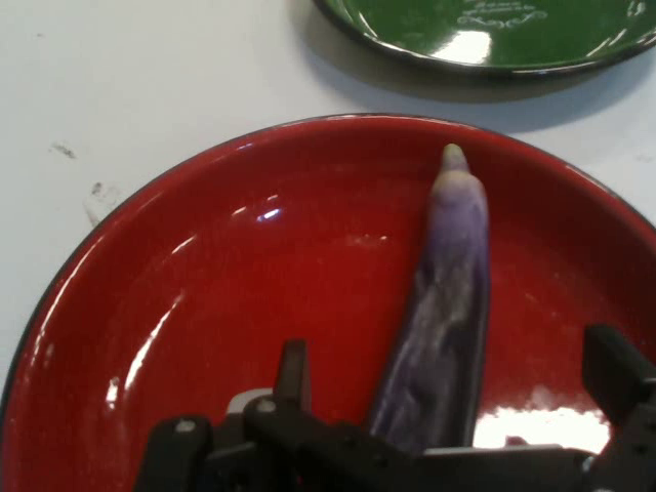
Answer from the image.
Q1. Distance from camera to the eggplant at pixel (444, 306): does it exceed 10cm? Return a boolean.
A1. True

Q2. Estimate the distance between the camera and the spot at pixel (235, 303).
A2. The spot at pixel (235, 303) appears at a camera distance of 25.7cm.

Q3. depth of the spot at pixel (298, 173)
A3. The camera is separated from the spot at pixel (298, 173) by 27.8cm.

